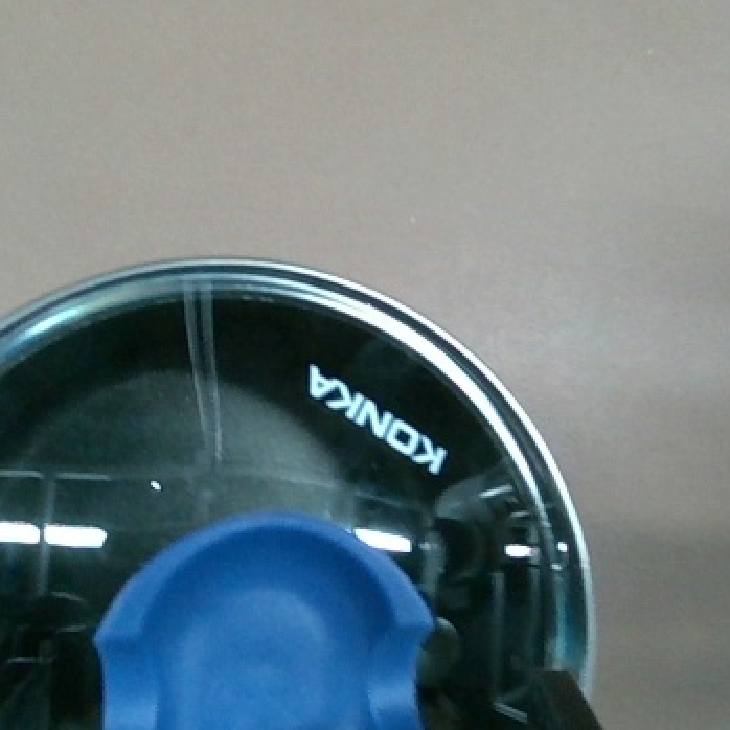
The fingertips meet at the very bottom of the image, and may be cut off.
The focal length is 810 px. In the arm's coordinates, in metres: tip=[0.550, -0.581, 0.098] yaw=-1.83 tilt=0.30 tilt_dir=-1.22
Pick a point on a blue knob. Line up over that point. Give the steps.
Blue knob: at (266, 701)
Going straight down, the gripper lands at: (290, 715)
Error right in the picture ≈ -0.010 m
Error up in the picture ≈ 0.012 m
Picture right, in the arm's axes = (cos(yaw), sin(yaw)) = (cos(-1.83), sin(-1.83)) = (-0.256, -0.967)
Picture up, in the arm's axes = (-sin(yaw), cos(yaw)) = (0.967, -0.256)
Move = error right · picture right + error up · picture up = -0.010 · (-0.256, -0.967) + 0.012 · (0.967, -0.256) = (0.014, 0.007) m
New position = tip + move = (0.550, -0.581) + (0.014, 0.007) = (0.564, -0.574) m
Distance to move = √(0.014² + 0.007²) = 0.016 m
Lined up already (within 0.02 m)? 0.016 < 0.02, so yes
